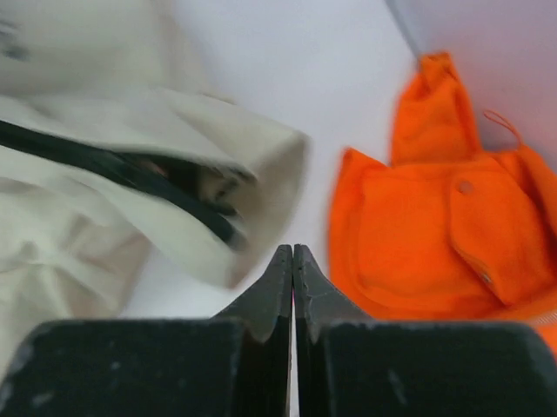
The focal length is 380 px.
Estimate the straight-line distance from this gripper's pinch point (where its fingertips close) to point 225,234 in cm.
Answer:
4.6

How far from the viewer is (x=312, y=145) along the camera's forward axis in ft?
1.513

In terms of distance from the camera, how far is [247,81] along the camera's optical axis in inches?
16.87

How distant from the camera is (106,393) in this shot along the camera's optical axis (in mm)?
32

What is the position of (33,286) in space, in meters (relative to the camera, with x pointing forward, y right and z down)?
(0.324, -0.205, 0.065)

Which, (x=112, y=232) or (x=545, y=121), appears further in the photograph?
(x=545, y=121)

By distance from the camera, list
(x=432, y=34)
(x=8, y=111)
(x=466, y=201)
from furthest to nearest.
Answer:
(x=432, y=34) > (x=466, y=201) > (x=8, y=111)

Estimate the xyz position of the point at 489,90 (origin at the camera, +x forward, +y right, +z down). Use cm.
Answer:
(52.2, 30.3, -16.9)

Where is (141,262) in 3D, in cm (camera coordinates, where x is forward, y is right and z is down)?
(37.1, -13.2, 5.3)

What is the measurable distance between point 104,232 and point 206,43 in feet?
0.746

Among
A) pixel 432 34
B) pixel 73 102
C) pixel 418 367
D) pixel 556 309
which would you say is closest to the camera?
pixel 418 367

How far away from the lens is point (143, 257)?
1.216 feet

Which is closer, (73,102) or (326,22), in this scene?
(73,102)

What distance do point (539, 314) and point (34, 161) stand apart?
386 mm

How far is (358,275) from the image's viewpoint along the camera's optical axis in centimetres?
43.2

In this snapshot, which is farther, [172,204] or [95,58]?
[95,58]

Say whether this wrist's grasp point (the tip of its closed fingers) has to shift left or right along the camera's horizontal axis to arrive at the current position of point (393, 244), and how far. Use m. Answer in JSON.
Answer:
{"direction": "right", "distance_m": 0.129}

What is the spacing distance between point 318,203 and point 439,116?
0.748 feet

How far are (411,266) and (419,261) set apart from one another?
1.1 centimetres

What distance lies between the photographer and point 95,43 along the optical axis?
0.244 metres

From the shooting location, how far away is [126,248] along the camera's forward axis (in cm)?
34.8

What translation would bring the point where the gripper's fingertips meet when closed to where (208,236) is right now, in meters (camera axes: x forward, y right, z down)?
(0.031, -0.039, -0.004)

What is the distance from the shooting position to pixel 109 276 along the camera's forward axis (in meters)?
0.339

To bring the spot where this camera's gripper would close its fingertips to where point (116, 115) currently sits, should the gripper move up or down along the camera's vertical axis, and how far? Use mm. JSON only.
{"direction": "up", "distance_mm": 61}

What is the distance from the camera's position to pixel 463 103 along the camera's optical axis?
54.6 cm

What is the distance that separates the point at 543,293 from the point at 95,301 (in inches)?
16.17

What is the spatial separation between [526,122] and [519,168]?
121mm
